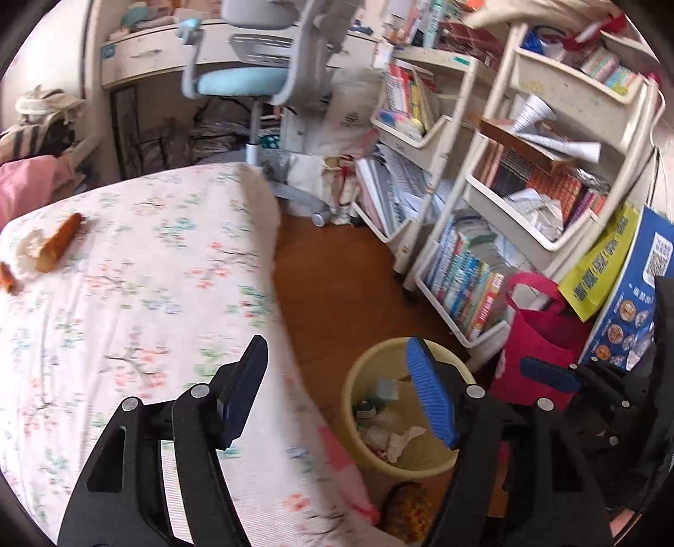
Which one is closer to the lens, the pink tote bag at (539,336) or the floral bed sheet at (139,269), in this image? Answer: the floral bed sheet
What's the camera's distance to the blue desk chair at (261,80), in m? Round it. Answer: about 0.47 m
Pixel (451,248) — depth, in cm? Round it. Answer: about 62 cm
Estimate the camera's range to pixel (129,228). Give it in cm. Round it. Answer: about 21 cm
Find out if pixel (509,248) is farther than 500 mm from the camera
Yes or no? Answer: yes
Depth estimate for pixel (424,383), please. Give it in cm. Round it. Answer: about 9 cm
